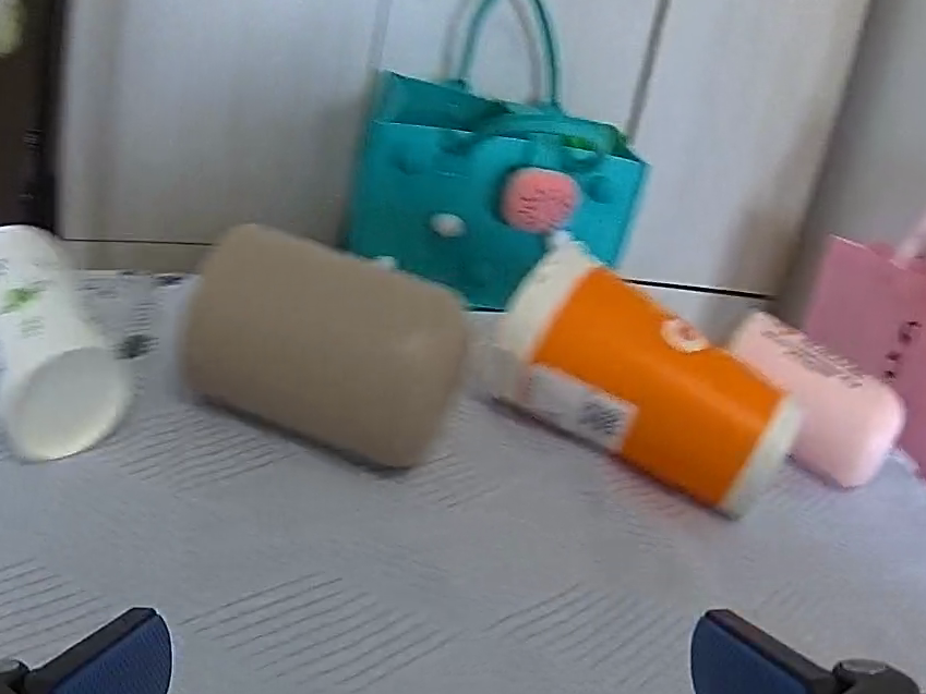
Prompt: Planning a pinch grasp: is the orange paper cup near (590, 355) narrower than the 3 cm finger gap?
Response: No.

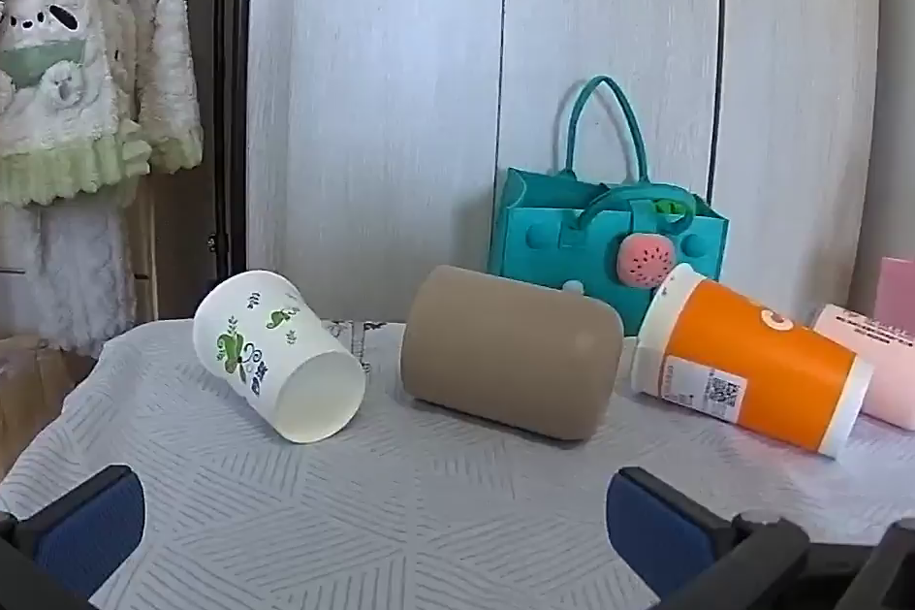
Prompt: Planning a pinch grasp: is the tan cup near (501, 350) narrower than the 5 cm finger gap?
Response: No.

